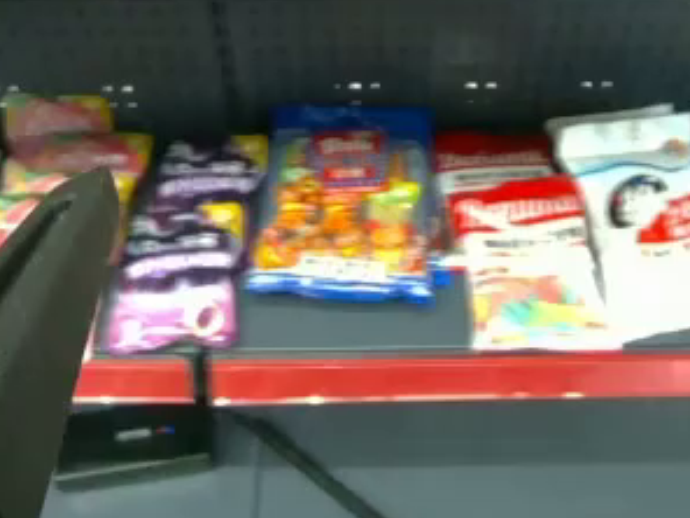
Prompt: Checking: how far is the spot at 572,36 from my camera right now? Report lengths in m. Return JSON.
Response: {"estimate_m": 0.733}

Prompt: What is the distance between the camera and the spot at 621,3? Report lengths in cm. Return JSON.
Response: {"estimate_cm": 70.7}

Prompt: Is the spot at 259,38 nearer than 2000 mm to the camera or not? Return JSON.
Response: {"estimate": true}

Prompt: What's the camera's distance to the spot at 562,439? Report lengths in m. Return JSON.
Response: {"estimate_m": 1.006}

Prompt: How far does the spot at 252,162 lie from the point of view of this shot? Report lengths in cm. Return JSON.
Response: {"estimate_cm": 76.1}

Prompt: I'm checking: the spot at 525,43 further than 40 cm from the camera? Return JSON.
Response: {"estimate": true}

